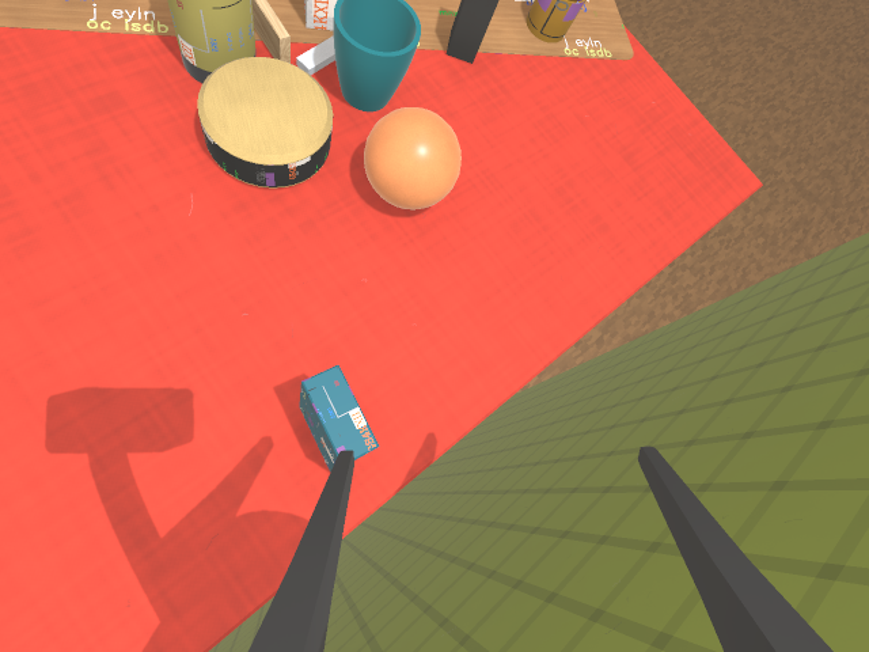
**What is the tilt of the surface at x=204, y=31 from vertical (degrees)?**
0 degrees

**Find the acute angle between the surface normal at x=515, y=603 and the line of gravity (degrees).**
90 degrees

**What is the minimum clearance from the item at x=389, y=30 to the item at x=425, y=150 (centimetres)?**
2.6 centimeters

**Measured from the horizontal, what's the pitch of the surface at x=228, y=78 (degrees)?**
0 degrees

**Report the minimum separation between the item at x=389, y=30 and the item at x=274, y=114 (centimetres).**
2.0 centimeters

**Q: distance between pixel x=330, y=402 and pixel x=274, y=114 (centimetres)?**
20.3 centimeters

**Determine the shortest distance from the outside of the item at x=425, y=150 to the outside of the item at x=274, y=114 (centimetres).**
2.5 centimeters

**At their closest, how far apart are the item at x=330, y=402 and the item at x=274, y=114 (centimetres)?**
14.6 centimeters

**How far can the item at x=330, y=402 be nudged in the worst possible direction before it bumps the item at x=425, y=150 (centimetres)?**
13.1 centimeters

